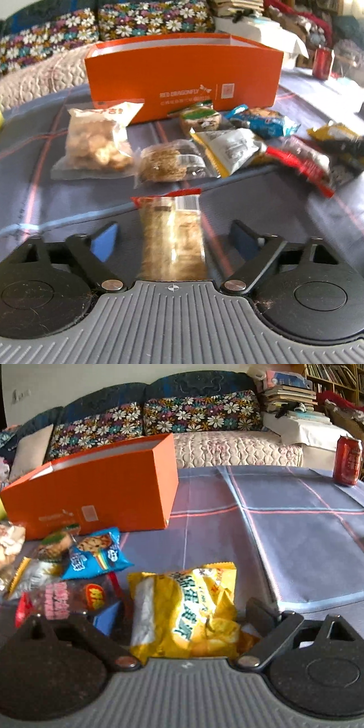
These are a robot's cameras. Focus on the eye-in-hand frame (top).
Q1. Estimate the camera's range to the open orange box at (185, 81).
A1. 9.8 inches.

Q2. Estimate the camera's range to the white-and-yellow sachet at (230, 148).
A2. 8.1 inches.

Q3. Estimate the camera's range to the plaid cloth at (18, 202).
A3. 7.0 inches.

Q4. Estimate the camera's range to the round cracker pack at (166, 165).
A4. 7.3 inches.

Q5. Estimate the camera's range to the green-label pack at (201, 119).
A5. 9.7 inches.

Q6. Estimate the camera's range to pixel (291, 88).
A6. 16.2 inches.

